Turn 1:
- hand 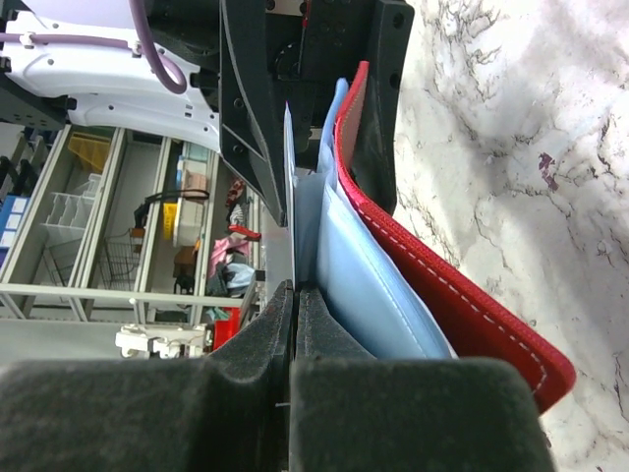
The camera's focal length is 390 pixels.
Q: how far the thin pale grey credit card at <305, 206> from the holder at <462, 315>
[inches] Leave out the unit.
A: 2.4
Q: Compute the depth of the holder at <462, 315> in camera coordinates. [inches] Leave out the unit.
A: 3.6
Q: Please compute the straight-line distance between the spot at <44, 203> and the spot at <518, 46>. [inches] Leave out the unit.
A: 105.0
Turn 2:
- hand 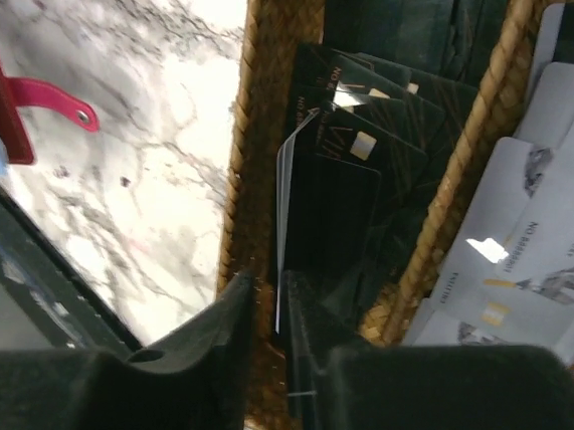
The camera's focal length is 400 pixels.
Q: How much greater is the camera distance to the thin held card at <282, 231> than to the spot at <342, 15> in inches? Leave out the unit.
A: 1.5
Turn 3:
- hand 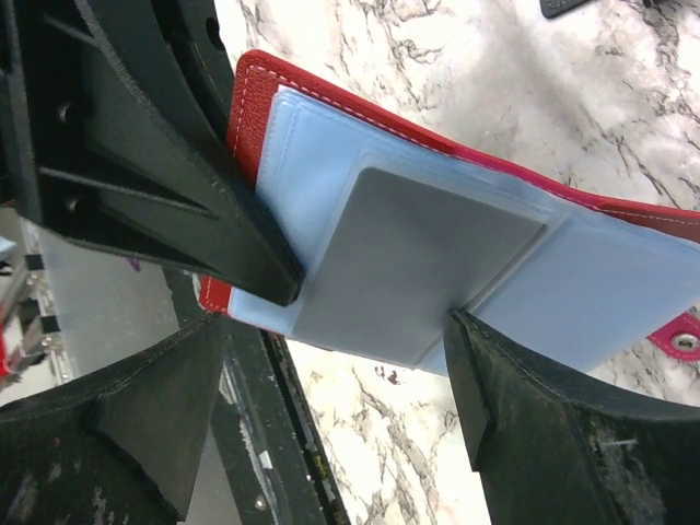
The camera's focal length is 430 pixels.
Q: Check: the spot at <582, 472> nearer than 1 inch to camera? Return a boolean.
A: False
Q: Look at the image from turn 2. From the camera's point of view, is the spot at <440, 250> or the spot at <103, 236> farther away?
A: spot at <103, 236>
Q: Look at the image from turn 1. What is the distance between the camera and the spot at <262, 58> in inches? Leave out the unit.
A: 7.5
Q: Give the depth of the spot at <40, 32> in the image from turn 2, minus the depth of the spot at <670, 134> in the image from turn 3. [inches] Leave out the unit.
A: 4.4
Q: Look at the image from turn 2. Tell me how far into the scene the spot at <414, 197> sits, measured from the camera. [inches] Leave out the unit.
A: 6.8
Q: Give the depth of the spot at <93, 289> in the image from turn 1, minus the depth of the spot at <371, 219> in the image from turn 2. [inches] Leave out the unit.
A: 73.0
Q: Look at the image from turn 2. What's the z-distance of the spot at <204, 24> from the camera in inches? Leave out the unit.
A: 8.7
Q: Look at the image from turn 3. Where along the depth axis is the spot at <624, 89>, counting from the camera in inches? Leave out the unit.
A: 7.7
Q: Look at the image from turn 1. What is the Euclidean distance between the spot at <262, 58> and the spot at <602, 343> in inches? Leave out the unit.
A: 8.4
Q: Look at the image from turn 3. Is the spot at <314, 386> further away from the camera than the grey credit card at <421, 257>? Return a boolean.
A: True
